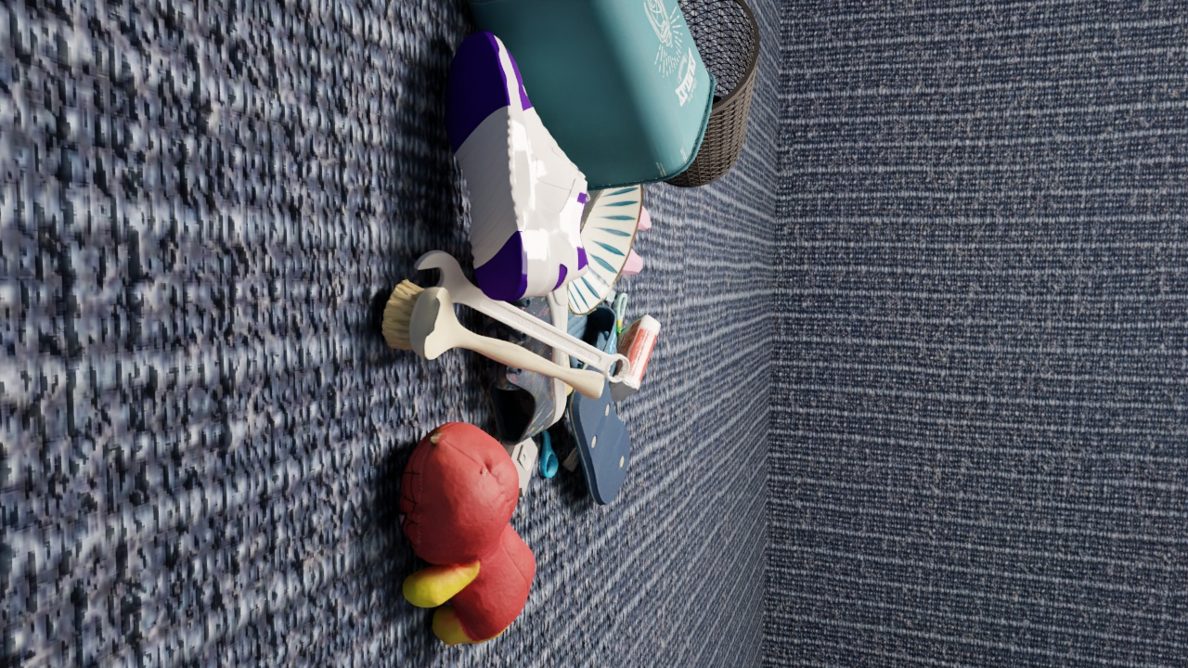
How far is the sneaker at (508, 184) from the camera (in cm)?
76.3
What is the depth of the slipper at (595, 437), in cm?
108.9
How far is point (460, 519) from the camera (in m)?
0.705
